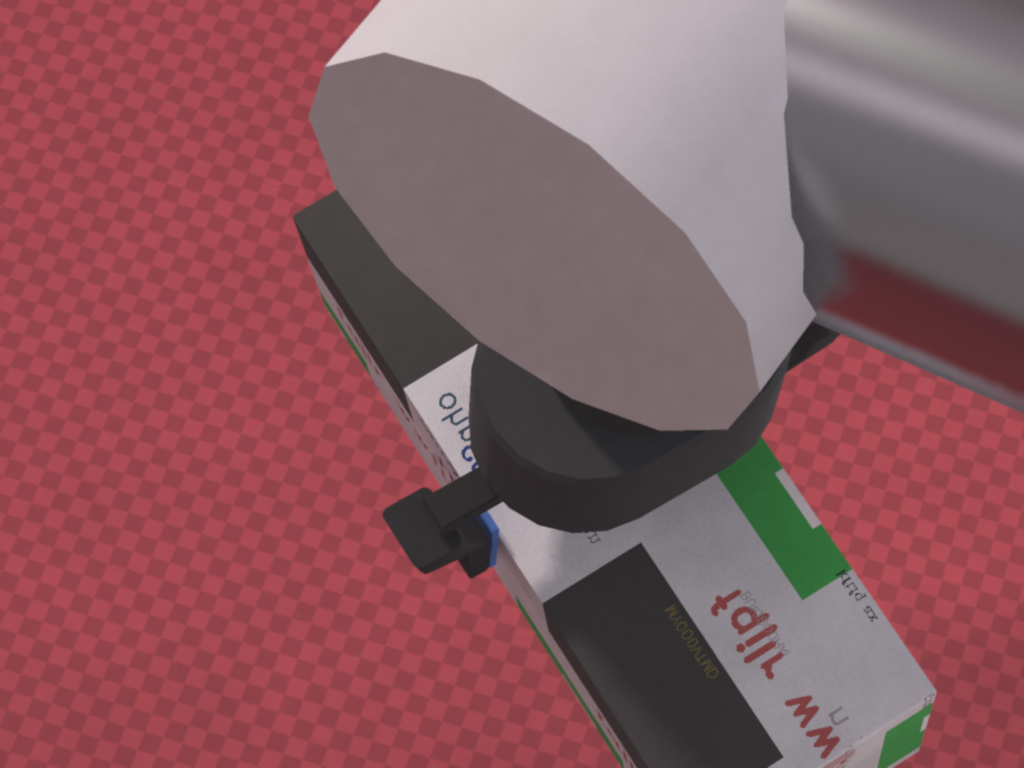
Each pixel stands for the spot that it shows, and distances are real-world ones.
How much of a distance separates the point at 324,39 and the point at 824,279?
1462 millimetres

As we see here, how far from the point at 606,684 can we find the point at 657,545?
3.8cm

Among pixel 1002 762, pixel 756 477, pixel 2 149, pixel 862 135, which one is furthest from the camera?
pixel 2 149

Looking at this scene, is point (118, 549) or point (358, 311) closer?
point (358, 311)

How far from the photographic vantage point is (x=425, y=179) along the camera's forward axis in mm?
561

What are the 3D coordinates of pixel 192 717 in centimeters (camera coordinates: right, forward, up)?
(-18.6, 176.5, -19.4)

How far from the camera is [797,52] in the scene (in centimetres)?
52.8

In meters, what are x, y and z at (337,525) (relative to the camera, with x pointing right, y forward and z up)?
(-0.105, 1.820, -0.085)

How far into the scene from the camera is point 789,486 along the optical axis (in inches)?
30.06

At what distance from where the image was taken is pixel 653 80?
1.700 feet

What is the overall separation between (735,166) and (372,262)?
279mm

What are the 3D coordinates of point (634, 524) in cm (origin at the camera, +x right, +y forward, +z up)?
(3.1, 76.3, -3.5)

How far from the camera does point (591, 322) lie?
1.858 feet

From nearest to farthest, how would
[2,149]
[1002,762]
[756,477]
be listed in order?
[756,477] → [1002,762] → [2,149]

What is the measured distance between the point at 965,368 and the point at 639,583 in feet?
0.775

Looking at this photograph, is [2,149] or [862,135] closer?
[862,135]

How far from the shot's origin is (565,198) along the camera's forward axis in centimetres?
53.2

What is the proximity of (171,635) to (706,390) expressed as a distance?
126.0 centimetres

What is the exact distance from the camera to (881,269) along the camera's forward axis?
0.526 metres

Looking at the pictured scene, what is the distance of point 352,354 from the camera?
1.871 metres

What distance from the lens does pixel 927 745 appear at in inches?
69.23

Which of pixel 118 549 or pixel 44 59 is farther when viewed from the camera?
pixel 44 59

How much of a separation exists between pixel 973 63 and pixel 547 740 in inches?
50.10
